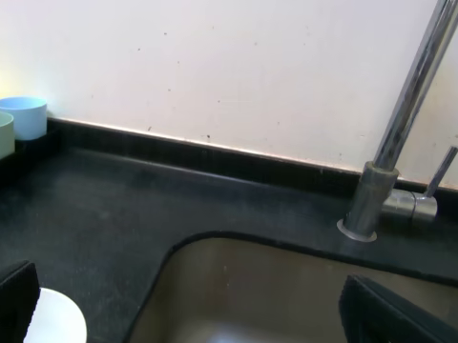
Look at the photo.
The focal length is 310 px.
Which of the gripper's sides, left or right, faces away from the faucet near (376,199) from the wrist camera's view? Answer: left
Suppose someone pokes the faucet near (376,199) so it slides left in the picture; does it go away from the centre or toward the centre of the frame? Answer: toward the centre
